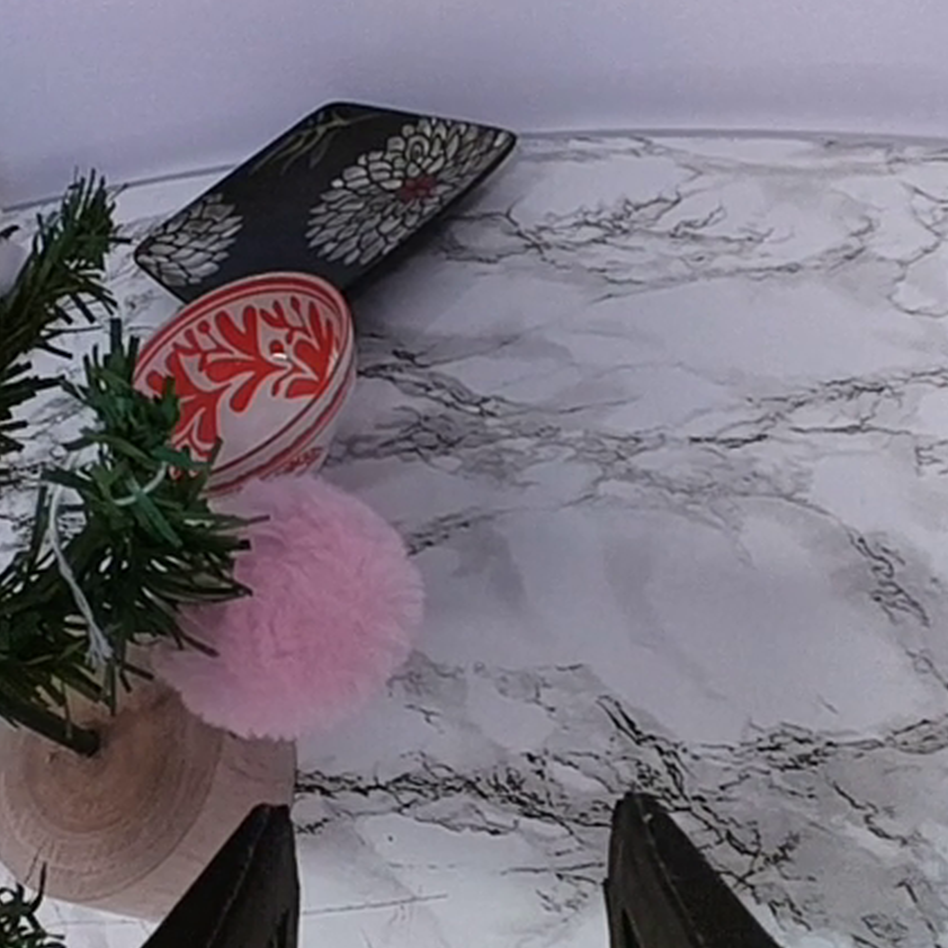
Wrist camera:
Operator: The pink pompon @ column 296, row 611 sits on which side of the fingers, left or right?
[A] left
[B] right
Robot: [A]
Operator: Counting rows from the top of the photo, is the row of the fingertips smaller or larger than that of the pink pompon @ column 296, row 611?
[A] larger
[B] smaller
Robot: [A]
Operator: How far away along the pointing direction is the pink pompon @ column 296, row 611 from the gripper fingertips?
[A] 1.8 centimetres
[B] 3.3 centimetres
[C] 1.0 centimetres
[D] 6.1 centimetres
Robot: [D]
